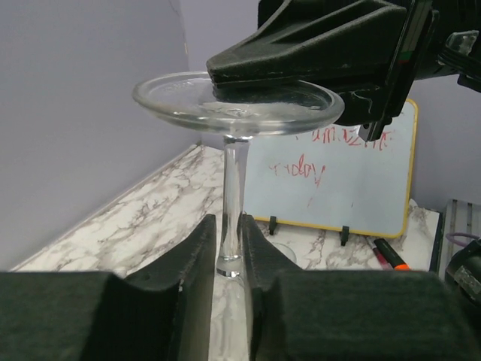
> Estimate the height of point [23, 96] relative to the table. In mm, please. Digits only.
308
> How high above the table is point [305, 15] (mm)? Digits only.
450
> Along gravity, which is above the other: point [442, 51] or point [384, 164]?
point [442, 51]
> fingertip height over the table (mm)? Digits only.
369
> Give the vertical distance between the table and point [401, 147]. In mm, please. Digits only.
169
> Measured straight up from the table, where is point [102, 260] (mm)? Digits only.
0
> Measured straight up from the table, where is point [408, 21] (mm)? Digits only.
451
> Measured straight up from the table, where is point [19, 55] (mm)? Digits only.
375
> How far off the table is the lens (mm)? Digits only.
472
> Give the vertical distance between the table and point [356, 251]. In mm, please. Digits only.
0
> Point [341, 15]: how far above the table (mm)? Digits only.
453
